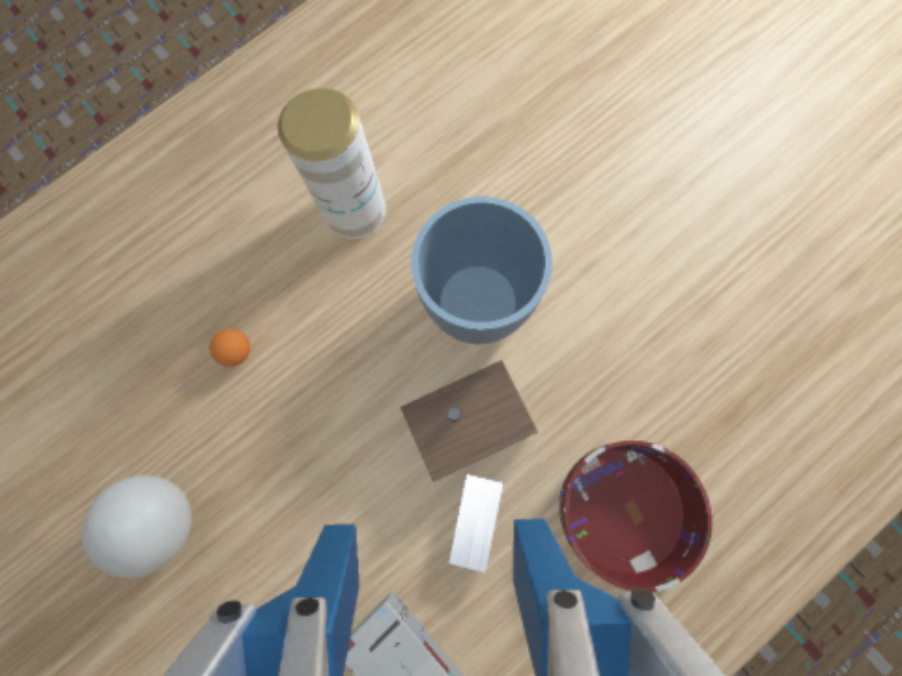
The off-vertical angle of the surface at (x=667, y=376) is 90 deg.
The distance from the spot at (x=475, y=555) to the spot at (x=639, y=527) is 12.5 cm.
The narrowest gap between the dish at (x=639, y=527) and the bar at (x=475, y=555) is 4.3 cm.
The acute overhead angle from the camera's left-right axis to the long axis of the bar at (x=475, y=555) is 77 deg.
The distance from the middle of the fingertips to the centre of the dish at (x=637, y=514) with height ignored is 12.6 cm.
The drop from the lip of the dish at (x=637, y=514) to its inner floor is 3.7 cm.
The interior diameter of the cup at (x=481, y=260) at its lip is 8.3 cm.
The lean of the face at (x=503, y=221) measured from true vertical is 2 deg.
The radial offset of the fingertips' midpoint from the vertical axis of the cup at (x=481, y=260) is 15.4 cm.
